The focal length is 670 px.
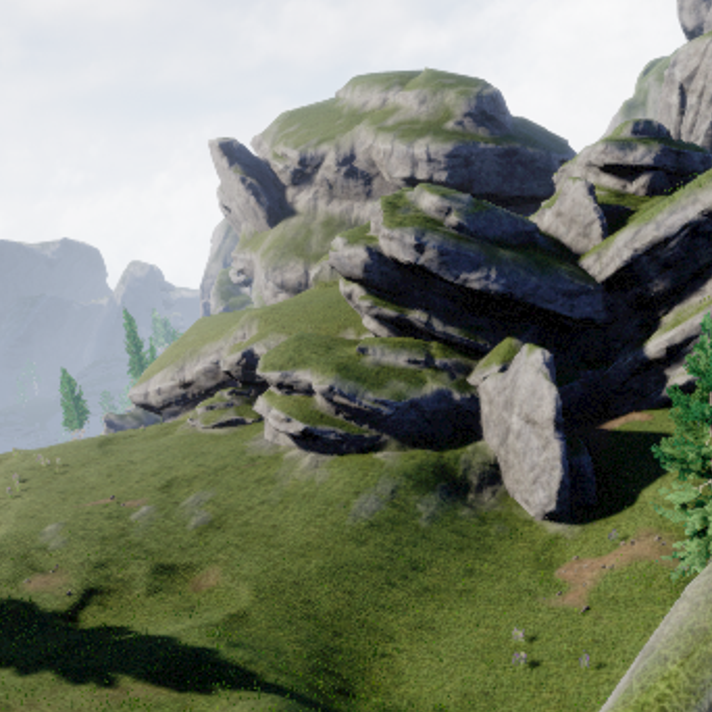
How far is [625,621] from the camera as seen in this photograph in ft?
83.4

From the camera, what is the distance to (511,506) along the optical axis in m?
36.3

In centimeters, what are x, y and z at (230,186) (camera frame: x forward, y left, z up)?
(8000, 1489, 2021)

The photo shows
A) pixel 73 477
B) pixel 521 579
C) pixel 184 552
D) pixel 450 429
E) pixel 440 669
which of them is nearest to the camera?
pixel 440 669

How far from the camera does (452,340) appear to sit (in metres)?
43.4

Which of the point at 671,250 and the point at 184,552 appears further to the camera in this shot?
the point at 671,250

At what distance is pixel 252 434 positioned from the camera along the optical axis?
157 ft

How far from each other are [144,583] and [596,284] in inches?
1192

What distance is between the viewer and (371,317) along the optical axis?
4722 cm

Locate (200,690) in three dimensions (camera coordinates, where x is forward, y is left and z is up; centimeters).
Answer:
(2323, 539, -1167)

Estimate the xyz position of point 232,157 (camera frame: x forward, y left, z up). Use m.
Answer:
(79.16, 14.48, 23.42)

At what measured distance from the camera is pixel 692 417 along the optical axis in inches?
825

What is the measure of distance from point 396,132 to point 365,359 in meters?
33.3

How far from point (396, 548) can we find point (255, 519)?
8.23 m

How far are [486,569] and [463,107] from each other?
50174 millimetres

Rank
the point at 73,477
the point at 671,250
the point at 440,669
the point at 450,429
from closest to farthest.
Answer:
the point at 440,669, the point at 671,250, the point at 450,429, the point at 73,477

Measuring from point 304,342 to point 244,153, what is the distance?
137 ft

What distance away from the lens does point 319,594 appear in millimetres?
30568

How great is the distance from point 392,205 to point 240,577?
85.4ft

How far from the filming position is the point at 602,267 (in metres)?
40.2

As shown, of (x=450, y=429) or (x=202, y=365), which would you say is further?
(x=202, y=365)

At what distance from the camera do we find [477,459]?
127 ft
